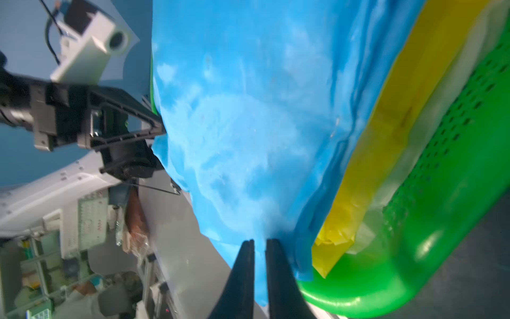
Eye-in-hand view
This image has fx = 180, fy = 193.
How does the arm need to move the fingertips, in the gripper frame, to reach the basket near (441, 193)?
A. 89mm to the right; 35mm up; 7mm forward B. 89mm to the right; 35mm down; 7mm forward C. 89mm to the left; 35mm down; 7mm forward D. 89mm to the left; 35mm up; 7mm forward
A
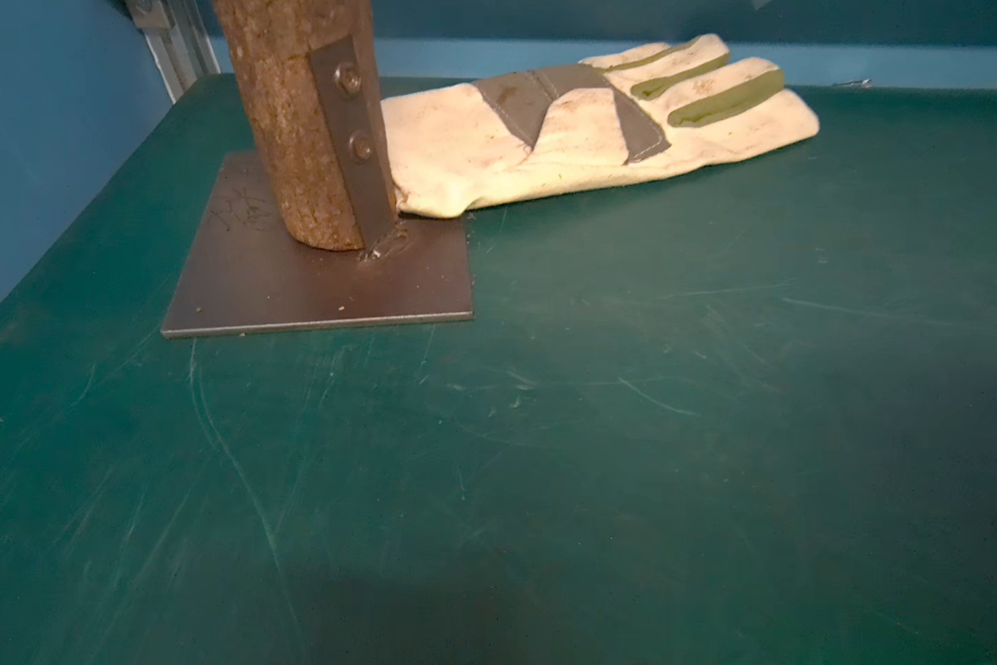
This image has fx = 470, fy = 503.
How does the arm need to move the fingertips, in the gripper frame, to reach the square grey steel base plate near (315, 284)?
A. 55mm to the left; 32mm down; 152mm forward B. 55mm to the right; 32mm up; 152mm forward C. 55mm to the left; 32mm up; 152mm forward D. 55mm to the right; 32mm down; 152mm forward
C
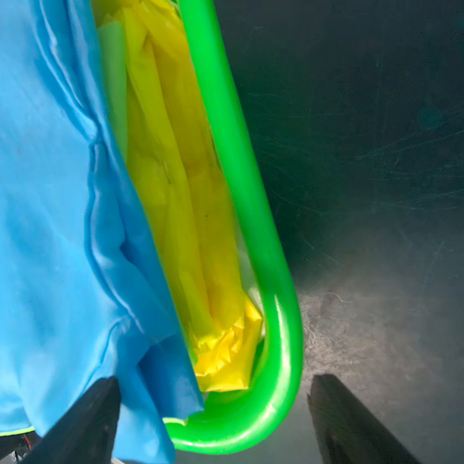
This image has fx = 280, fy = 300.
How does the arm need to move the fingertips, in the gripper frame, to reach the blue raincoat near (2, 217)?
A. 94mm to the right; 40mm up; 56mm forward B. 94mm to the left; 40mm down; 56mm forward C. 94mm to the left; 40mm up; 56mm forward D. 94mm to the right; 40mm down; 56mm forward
C
